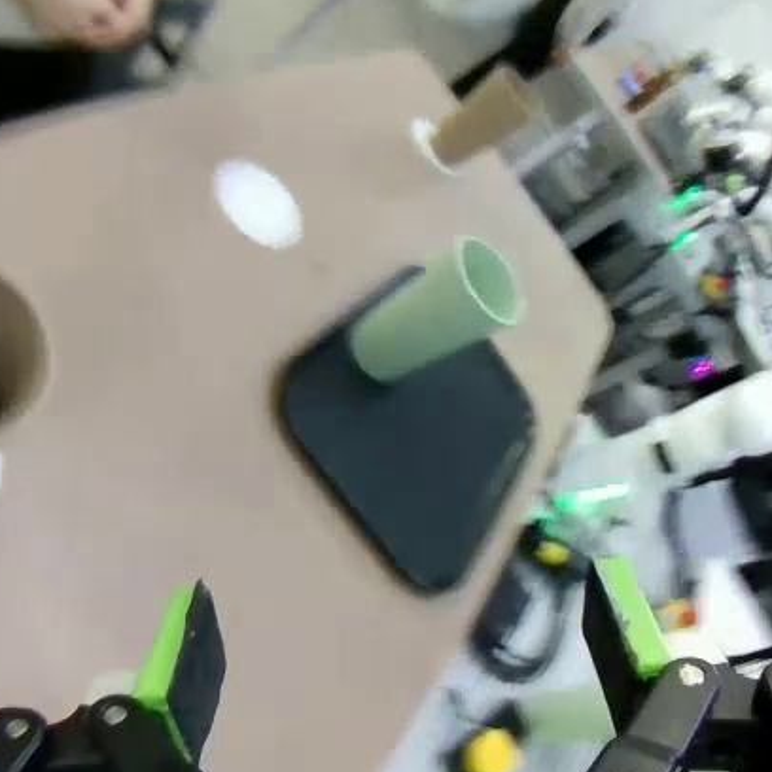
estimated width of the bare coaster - 11.2 cm
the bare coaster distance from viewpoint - 68.4 cm
